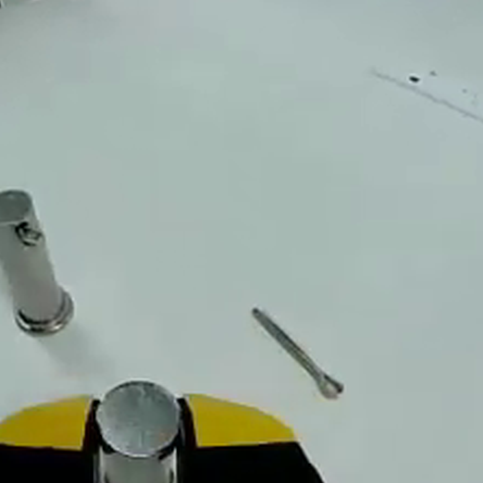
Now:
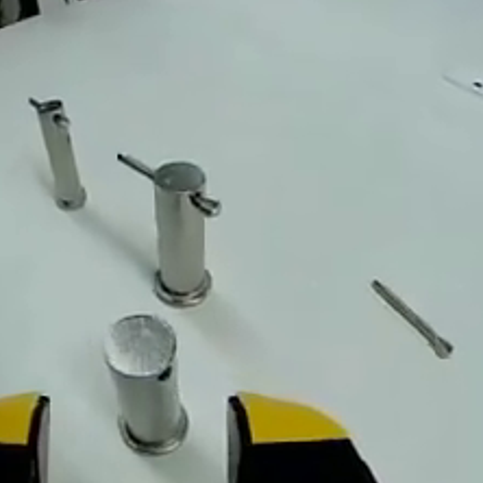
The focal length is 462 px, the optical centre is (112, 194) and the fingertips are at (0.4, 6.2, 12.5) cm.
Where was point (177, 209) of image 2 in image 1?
[12, 239]
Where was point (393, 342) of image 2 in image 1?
[271, 377]
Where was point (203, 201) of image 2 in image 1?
[27, 232]
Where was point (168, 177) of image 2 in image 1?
out of view
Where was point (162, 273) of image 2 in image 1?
[16, 301]
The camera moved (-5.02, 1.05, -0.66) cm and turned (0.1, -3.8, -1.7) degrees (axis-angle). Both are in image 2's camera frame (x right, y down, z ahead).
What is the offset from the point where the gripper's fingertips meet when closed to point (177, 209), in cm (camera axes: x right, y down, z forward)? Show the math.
In image 1: (12, 239)
Lens distortion: small
Corrected for the turn = (12, 239) rotated by (-0.1, 3.8, 1.7) degrees = (42, 237)
Disparity in x = 42 - 177 = -135 px
Pixels from centre = 42 - 112 = -70 px
Depth = (focal length × move right - pixels from centre × move ahead) / disparity = (462 × (-5.02) - (-70) × (-0.66)) / (-135) = (-2319.24 - 46.2) / (-135) = -2365.44 / (-135) = 17.5 cm
Right of the camera = (x - centre x) × depth / focal length = (177 - 112) × 17.5 / 462 = 2.5 cm
Down from the camera = (y - centre y) × depth / focal length = (209 - 194) × 17.5 / 462 = 0.6 cm
From the fingertips = (right, down, depth) - fingertips = (2.5, 0.6, 17.5) - (0.4, 6.2, 12.5) = (2.1, -5.6, 5.0) cm
Between the fingers? no
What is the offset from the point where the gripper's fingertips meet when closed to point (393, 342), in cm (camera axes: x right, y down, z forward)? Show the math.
In image 1: (271, 377)
Lens distortion: too large to triangulate
Estimated depth ≈ 16.6 cm
Right of the camera ≈ 12.2 cm
Down from the camera ≈ 6.4 cm
From the fingertips = (right, down, depth) - fingertips = (12.2, 6.4, 16.6) - (0.4, 6.2, 12.5) = (11.8, 0.2, 4.1) cm
Between the fingers? no
